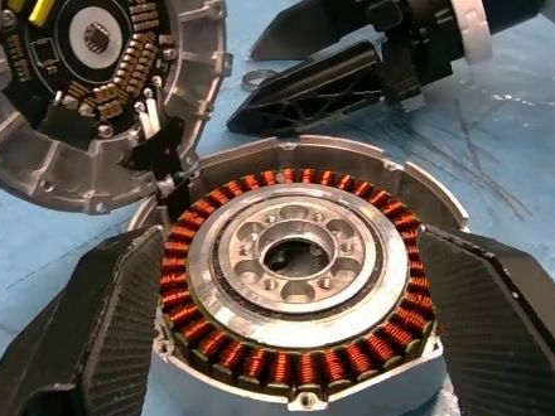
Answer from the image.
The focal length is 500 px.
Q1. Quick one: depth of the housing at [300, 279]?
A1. 13.1 cm.

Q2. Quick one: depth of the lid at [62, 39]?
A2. 12.2 cm.

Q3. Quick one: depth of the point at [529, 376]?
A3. 6.8 cm.

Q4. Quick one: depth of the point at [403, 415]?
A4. 13.3 cm.

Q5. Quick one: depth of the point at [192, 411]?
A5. 12.2 cm.

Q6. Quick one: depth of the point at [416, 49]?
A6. 20.7 cm.

